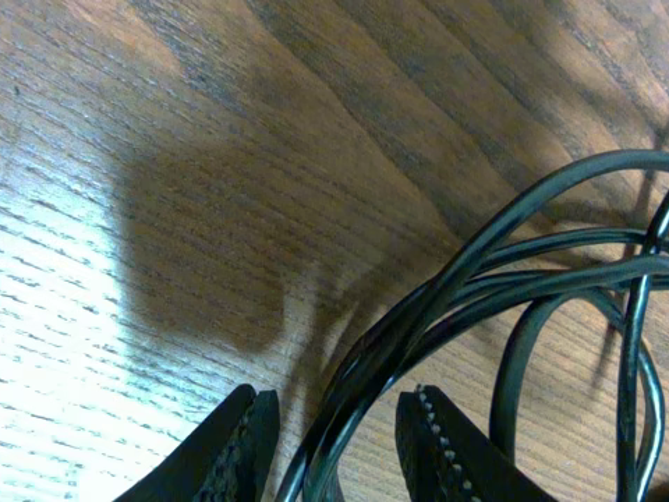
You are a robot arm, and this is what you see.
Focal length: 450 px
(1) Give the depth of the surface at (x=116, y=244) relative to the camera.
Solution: 9.5cm from the camera.
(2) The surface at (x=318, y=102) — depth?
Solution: Somewhere near 9.9cm.
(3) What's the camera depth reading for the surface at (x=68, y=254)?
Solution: It's roughly 9.3cm from the lens.
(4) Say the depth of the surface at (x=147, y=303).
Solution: 10.0cm from the camera.
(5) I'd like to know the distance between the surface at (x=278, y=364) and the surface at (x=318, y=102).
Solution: Straight line: 6.2cm.
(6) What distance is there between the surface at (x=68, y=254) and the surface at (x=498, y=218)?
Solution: Roughly 9.9cm in a straight line.
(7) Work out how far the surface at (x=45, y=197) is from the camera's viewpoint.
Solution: 8.9cm, roughly.
